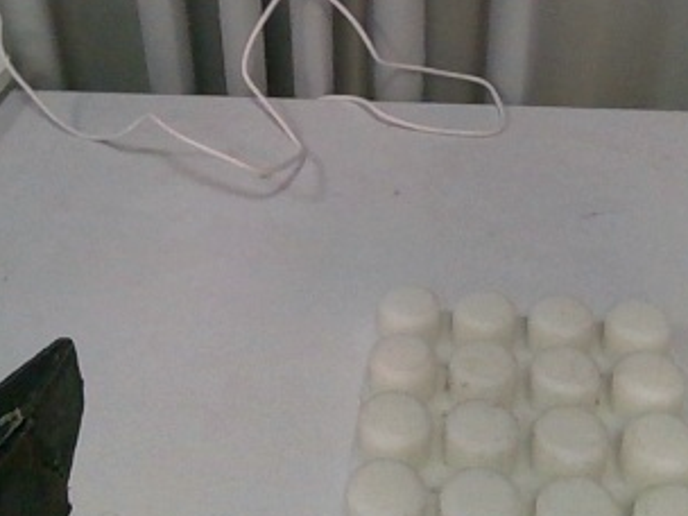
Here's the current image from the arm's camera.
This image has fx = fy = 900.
### So how far away from us is point [277, 57] in this picture? Answer in a sentence.
Measured from the camera, point [277, 57] is 0.602 m away.

### Taking point [89, 385] as the closer one, how much farther is point [247, 263]? Answer in a sentence.
Measured from the camera, point [247, 263] sits behind point [89, 385] by 0.065 m.

### depth from camera for point [82, 186]
Answer in a sentence.
In this image, the depth of point [82, 186] is roughly 0.508 m.

### Is point [367, 363] less than 0.3 m away from where the picture was taken? Yes or no?
no

